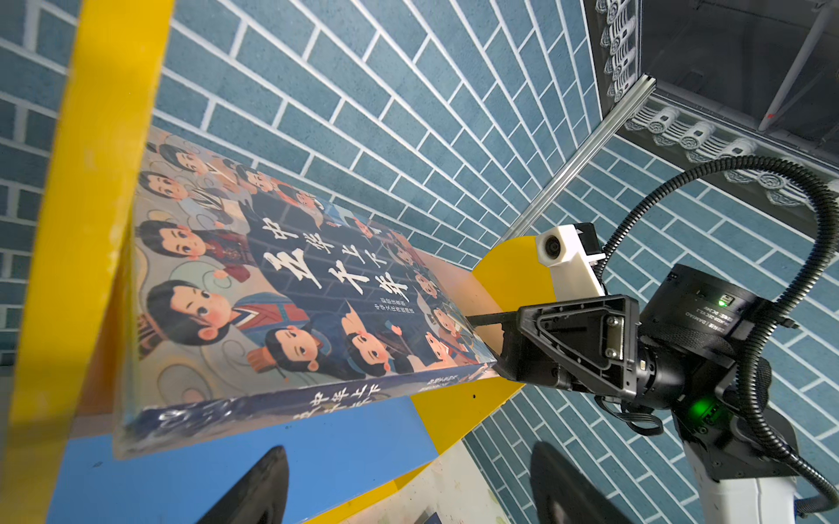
Would pulling the yellow base strip located at (123, 29) to the left bring it closer to the centre of the photo? Answer in JSON.
Answer: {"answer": "no"}
Does hugging the right side of the frame give less or more clearance from the yellow base strip located at (123, 29) than hugging the left side? Answer in JSON.
Answer: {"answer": "more"}
